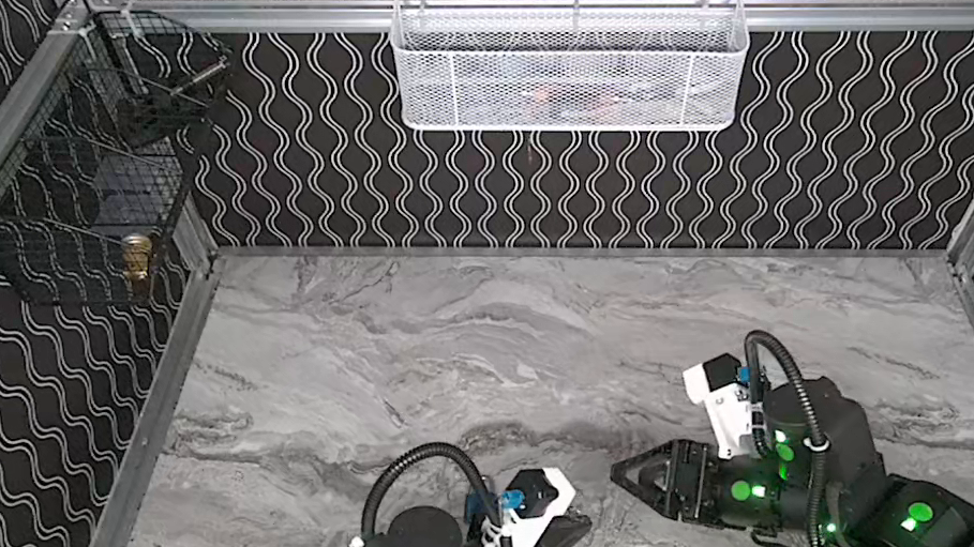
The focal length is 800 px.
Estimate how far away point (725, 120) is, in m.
0.939
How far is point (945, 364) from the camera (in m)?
1.098
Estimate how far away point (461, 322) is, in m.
1.144
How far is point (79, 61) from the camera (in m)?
0.889
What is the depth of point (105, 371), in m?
1.009
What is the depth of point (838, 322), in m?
1.150
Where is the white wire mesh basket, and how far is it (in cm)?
(479, 58), 102.8 cm
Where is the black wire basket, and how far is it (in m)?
(107, 135), 1.012 m
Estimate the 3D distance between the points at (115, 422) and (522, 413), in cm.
52.4
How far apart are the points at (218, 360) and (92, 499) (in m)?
0.229
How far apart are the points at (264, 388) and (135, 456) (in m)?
0.192
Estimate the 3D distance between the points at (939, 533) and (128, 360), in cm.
97.3
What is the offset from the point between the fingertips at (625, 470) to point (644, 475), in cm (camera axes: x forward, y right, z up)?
1.4, 1.9, -0.7
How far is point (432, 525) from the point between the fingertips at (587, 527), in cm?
19.5
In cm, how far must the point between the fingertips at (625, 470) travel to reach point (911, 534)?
25.9
